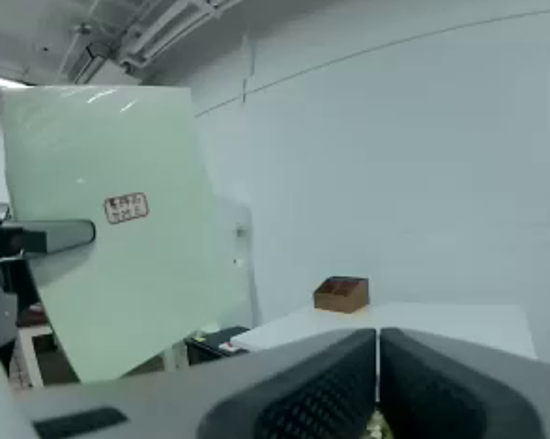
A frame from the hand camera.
Find the sheet and give the pixel. (115, 247)
From where this photo was taken, how far away is the small brown box? Report lengths in centimetres. 122.5
Distance of the surface at (144, 101) relative to the surface at (337, 4)? Report lengths in centimetres. 191.0
